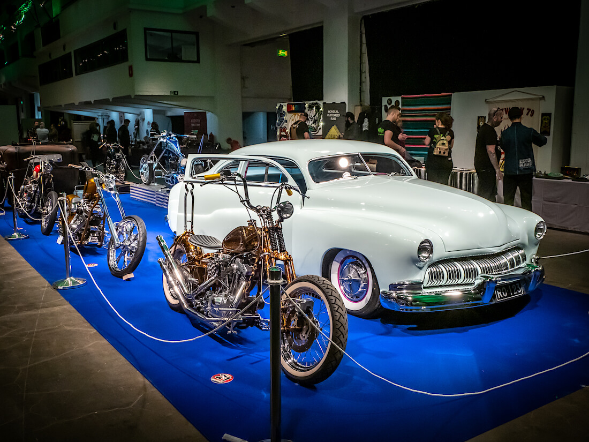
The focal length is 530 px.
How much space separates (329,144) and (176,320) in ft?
7.87

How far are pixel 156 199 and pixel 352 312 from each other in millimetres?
7616

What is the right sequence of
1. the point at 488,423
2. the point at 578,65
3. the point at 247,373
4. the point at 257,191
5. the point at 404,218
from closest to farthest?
the point at 488,423
the point at 247,373
the point at 404,218
the point at 257,191
the point at 578,65

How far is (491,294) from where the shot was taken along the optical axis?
4129 millimetres

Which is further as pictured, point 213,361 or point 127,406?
point 213,361

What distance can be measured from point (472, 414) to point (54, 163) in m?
8.75

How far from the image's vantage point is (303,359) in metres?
3.57

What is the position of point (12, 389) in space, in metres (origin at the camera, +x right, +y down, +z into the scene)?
(-1.86, 1.11, 3.47)

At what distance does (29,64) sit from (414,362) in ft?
112

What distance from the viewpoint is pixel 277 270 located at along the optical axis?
2770 millimetres

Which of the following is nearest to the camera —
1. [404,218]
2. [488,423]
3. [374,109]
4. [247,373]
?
[488,423]

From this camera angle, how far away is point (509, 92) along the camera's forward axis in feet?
31.9

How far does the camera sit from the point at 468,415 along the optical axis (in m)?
3.07

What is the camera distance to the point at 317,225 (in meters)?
4.72

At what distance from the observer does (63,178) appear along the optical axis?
9.89 m

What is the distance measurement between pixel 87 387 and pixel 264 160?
2732mm

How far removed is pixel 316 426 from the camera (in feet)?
9.77

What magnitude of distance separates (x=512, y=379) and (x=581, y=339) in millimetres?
1013

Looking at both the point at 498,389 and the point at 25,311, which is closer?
the point at 498,389

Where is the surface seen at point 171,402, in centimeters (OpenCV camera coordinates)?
(-76, 112, 325)

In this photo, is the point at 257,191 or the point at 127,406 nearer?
the point at 127,406

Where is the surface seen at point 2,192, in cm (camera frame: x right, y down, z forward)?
(-627, -61, 1132)

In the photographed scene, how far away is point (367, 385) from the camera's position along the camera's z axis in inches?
136
